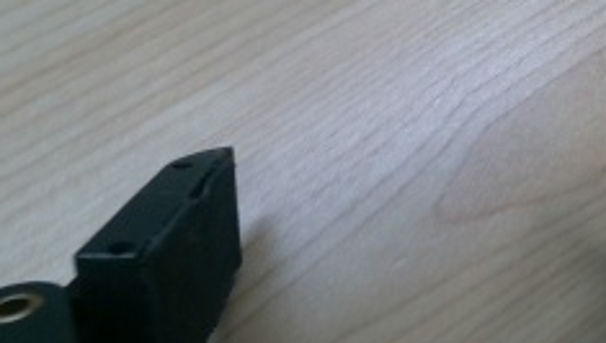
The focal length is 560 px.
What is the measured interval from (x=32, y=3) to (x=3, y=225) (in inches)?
2.26

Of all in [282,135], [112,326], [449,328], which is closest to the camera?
[112,326]

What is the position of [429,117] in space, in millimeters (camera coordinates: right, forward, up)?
(27, 117, 12)

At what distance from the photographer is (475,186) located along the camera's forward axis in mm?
109

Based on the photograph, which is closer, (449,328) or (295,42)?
(449,328)

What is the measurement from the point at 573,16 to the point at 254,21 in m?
0.08

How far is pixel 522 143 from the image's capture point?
112 millimetres

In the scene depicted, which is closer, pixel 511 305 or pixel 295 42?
pixel 511 305

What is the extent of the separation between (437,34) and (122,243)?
0.09 meters

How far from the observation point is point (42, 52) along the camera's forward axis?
0.444 feet

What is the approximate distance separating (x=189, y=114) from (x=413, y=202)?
0.05 m

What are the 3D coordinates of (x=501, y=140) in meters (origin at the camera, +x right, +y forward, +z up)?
(0.042, 0.113, 0.006)

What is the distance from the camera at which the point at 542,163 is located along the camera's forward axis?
10.9 centimetres

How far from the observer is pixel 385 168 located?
0.11 m

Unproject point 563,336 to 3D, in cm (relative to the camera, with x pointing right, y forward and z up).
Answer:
(4.6, 9.5, -2.9)

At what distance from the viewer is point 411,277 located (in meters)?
0.10

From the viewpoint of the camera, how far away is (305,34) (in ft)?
0.43

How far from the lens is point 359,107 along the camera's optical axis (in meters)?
0.12

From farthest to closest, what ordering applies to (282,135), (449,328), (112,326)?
(282,135) → (449,328) → (112,326)

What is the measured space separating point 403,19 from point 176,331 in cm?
8.8

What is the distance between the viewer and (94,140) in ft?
0.41

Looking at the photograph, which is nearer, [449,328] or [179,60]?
[449,328]
